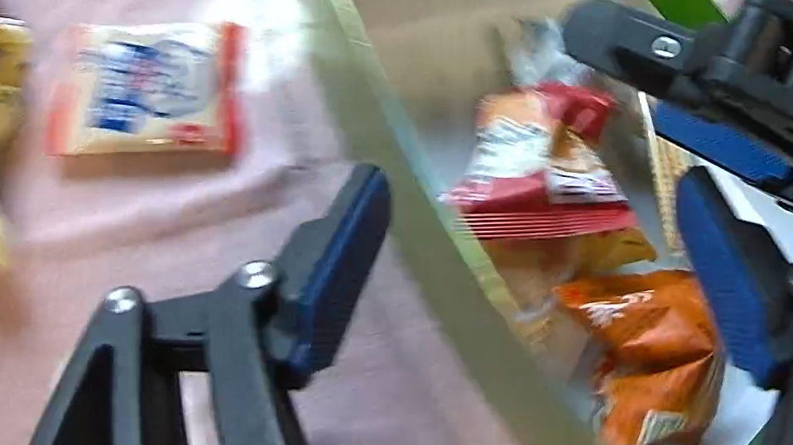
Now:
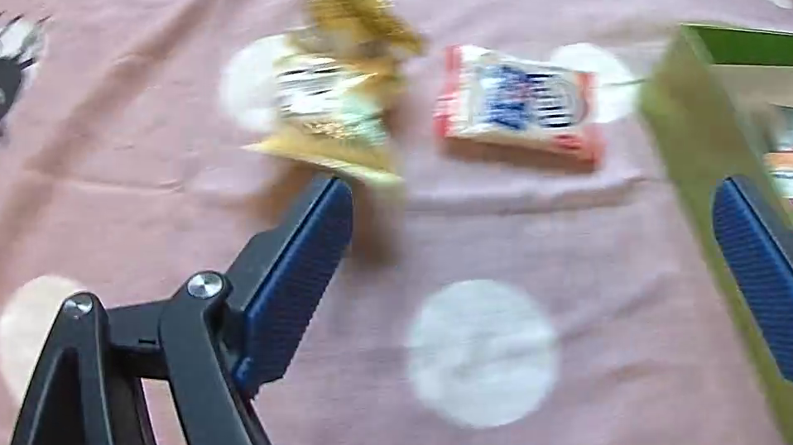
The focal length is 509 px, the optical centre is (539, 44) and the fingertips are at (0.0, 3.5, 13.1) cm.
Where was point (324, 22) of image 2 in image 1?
out of view
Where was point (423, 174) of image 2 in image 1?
[39, 209]
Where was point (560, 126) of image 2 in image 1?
[180, 114]
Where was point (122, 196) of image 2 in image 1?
out of view
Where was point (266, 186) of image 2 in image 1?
out of view
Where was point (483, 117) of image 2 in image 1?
[88, 122]
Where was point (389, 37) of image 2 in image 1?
out of view
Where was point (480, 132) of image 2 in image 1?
[86, 143]
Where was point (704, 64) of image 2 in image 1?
out of view
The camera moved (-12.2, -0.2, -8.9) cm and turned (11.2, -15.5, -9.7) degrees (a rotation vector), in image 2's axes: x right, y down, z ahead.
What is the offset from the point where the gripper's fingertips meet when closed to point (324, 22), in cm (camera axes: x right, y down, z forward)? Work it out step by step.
In image 1: out of view, so can't triangulate
Depth by eye: about 25.8 cm
Right of the camera: about -11.6 cm
Down from the camera: about -1.2 cm
Offset = (right, down, depth) - fingertips = (-11.6, -1.2, 25.8) - (0.0, 3.5, 13.1) = (-11.6, -4.7, 12.7) cm
If I closed now, would that point be between the fingertips? no
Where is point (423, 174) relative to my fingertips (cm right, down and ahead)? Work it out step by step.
In image 1: (39, 209)
Lens distortion: too large to triangulate
Depth by eye: about 25.5 cm
Right of the camera: about -6.0 cm
Down from the camera: about 6.8 cm
Offset = (right, down, depth) - fingertips = (-6.0, 6.8, 25.5) - (0.0, 3.5, 13.1) = (-6.0, 3.3, 12.4) cm
If I closed now, would that point be between the fingertips? no
